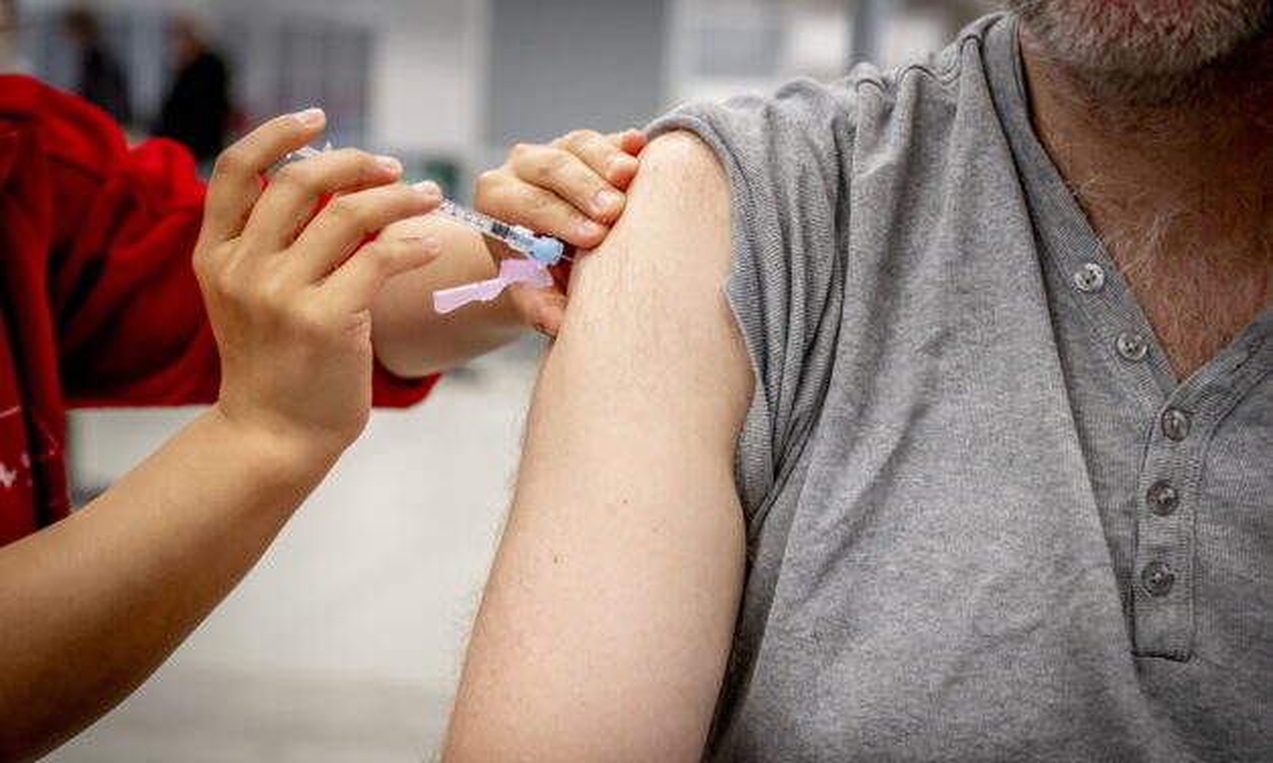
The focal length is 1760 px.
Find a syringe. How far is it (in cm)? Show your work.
Pixel: (490, 226)
Endpoints: (299, 149), (561, 256)
Size in the image = sqrt((561 - 299)^2 + (256 - 149)^2) = 283 px
Real size ≈ 12.0 cm
Depth = focal length * real size / size in the image = 1760 * 12.0 / 283 = 74.6 cm
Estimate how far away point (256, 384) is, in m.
0.674
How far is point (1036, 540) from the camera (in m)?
0.664
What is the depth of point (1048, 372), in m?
0.681
